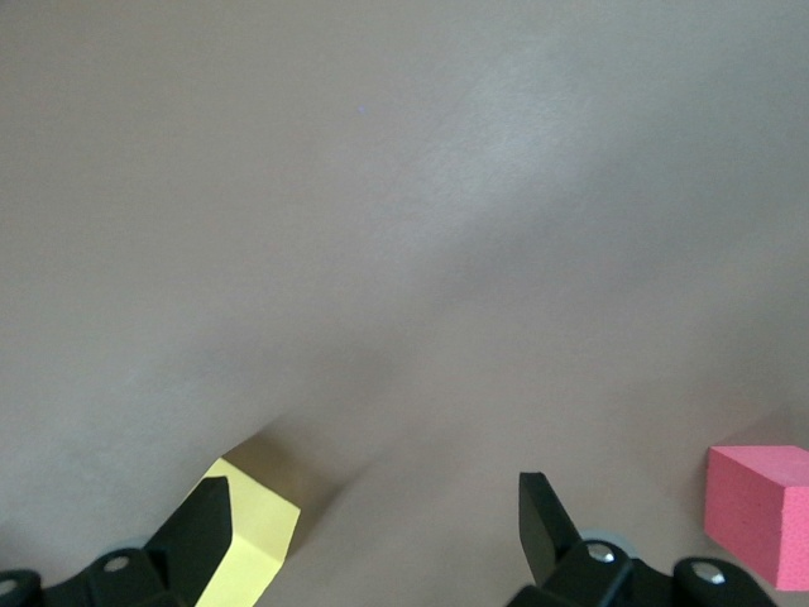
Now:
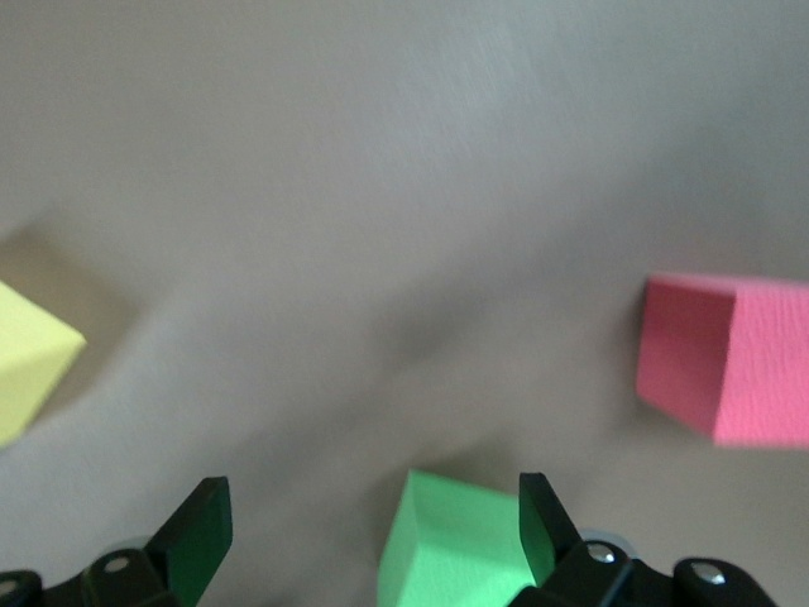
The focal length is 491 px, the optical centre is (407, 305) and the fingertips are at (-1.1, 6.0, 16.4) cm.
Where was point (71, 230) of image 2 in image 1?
[293, 433]
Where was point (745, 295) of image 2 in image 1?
[792, 489]
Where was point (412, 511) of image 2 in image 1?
out of view
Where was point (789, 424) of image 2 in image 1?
out of view
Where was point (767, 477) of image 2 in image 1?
out of view
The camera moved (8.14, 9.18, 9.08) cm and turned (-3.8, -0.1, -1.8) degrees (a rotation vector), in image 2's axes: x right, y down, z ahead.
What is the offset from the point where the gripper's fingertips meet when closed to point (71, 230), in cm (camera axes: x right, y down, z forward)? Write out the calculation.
In image 1: (293, 433)
Lens distortion: small
Without the rotation = (293, 433) rotated by (3.8, 0.1, 1.8) degrees = (292, 395)
Shift in x = 292 - 71 = 221 px
Pixels from centre = 292 - 407 = -115 px
Depth = (focal length · move right - pixels from centre · move ahead) / shift = (491 · 8.14 - (-115) · 9.08) / 221 = (3996.74 - (-1044.2)) / 221 = 5040.94 / 221 = 22.8 cm
Right of the camera ≈ -15.8 cm
Down from the camera ≈ -3.5 cm
Offset = (right, down, depth) - fingertips = (-15.8, -3.5, 22.8) - (-1.1, 6.0, 16.4) = (-14.7, -9.5, 6.4) cm
Is that point where the fingertips would close? no
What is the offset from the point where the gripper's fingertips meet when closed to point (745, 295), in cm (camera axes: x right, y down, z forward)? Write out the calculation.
In image 1: (792, 489)
Lens distortion: small
Without the rotation = (792, 489) rotated by (3.8, 0.1, 1.8) degrees = (779, 465)
Shift in y = 465 - 295 = 170 px
Pixels from centre = 465 - 305 = 160 px
Depth = (focal length · move down - pixels from centre · move ahead) / shift = (491 · 9.18 - 160 · 9.08) / 170 = (4507.38 - 1452.8) / 170 = 3054.58 / 170 = 18.0 cm
Right of the camera = (x - centre x) · depth / focal length = (745 - 407) · 18.0 / 491 = 12.4 cm
Down from the camera = (y - centre y) · depth / focal length = (295 - 305) · 18.0 / 491 = -0.4 cm
Offset = (right, down, depth) - fingertips = (12.4, -0.4, 18.0) - (-1.1, 6.0, 16.4) = (13.5, -6.4, 1.6) cm
Is that point where the fingertips would close? no
